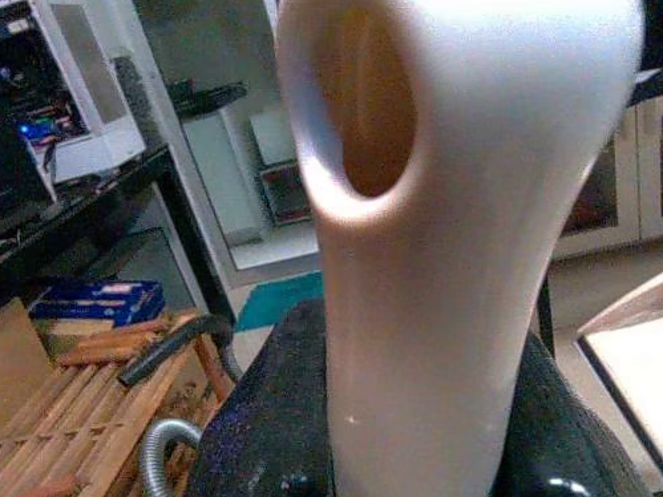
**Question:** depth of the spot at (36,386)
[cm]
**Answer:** 105.3 cm

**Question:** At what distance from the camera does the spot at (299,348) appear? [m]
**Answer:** 0.070 m

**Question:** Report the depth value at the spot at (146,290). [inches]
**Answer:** 51.9 in

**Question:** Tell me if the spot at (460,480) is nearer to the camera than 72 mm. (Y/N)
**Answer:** Y

